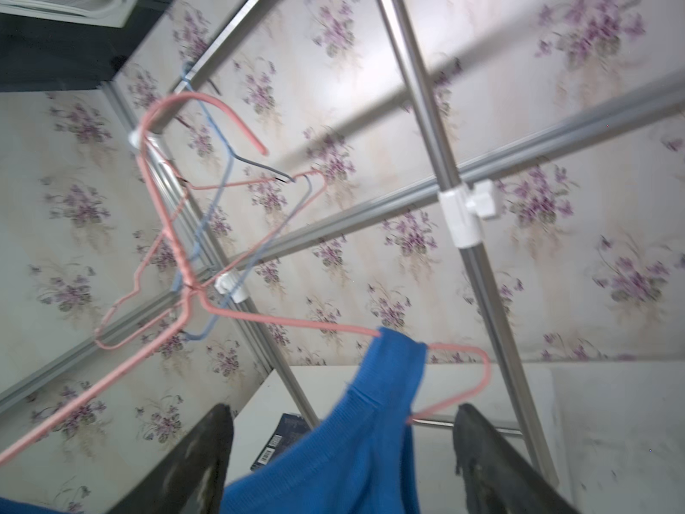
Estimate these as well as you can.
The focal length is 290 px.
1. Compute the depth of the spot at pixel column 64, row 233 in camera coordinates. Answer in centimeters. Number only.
67.7
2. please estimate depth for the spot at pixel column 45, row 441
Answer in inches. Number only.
23.3
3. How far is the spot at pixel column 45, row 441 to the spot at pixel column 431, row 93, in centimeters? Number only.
91.3
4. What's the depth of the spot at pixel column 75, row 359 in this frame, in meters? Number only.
0.624
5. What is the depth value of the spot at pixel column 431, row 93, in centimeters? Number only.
23.5
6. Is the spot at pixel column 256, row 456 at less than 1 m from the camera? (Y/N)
Y
